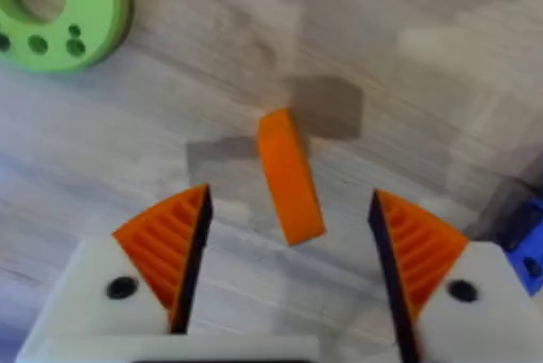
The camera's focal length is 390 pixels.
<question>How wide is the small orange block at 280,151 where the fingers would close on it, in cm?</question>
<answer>Roughly 2.2 cm.</answer>
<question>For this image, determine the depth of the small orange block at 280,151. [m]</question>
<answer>Roughly 0.201 m.</answer>
